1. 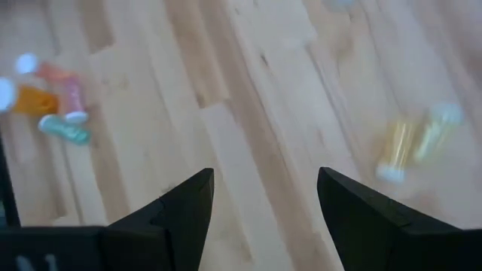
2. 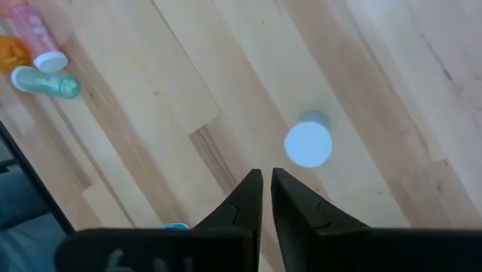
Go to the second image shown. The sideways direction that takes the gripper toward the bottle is left.
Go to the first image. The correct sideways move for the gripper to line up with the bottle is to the left.
